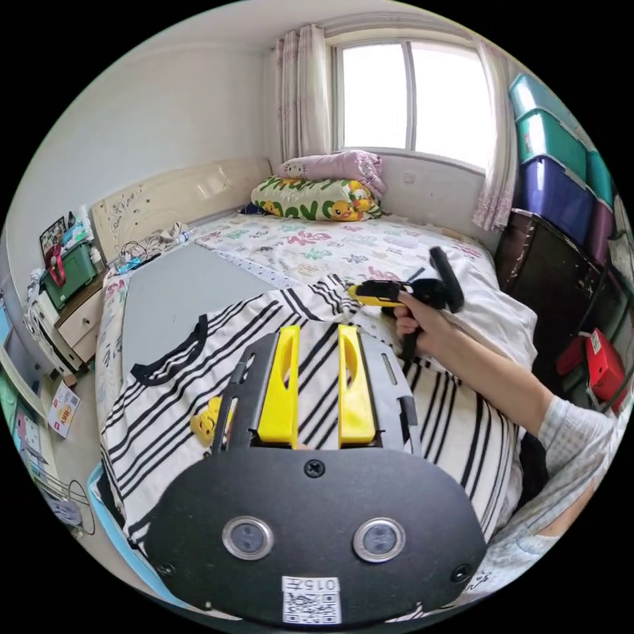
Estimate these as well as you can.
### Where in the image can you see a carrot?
Not found.

### Depth estimate for the grey board at pixel (178, 290), please. (Unit: inches)
26.9

